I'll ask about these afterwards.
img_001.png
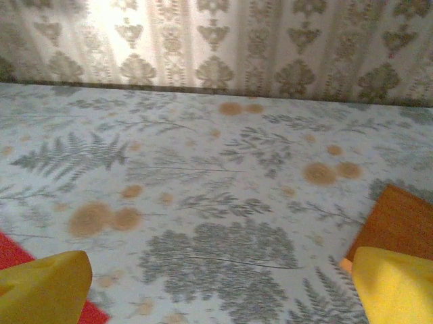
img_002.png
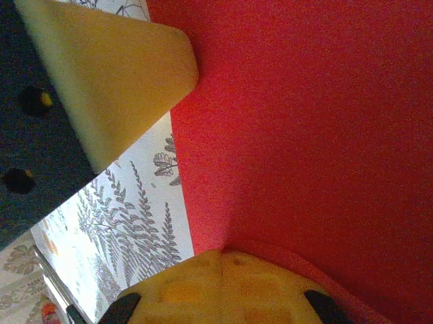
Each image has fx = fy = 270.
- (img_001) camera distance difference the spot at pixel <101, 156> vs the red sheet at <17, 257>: 10.1cm
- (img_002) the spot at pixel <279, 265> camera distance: 7.7cm
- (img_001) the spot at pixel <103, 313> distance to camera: 23.0cm
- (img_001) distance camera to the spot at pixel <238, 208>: 30.6cm
